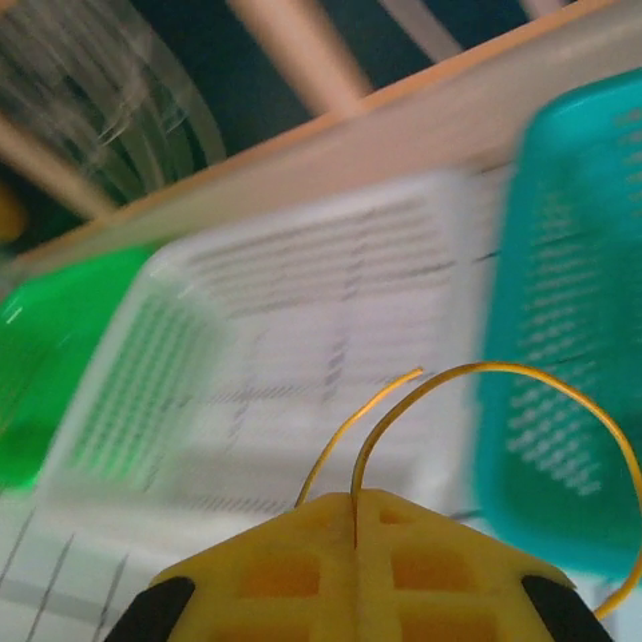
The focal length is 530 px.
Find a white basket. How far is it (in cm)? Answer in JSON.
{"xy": [344, 293], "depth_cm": 46.5}
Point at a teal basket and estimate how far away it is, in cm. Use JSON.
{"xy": [631, 293], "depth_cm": 32.9}
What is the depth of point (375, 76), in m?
0.41
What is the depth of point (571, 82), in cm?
37.5
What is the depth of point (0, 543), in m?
0.60
